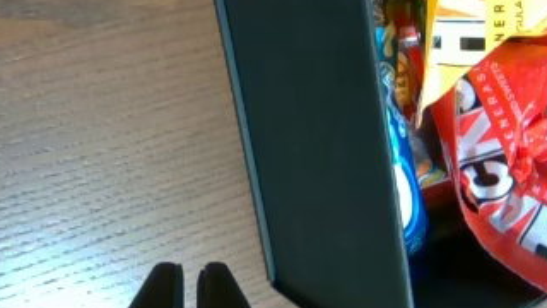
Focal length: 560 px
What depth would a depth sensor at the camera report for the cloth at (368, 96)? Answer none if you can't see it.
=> none
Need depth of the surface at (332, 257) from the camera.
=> approx. 0.207 meters
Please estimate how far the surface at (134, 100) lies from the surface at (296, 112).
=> approx. 0.061 meters
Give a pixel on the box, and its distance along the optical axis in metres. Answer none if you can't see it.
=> (311, 43), 0.177 meters
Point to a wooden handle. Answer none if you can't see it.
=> none
